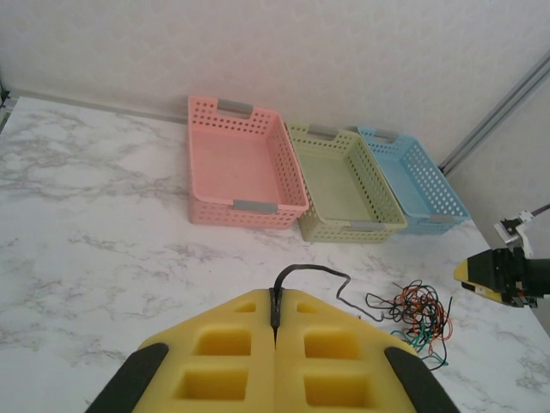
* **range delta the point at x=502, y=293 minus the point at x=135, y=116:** -0.214 m
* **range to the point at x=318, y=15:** 0.652 m
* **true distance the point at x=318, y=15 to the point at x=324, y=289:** 0.525 m
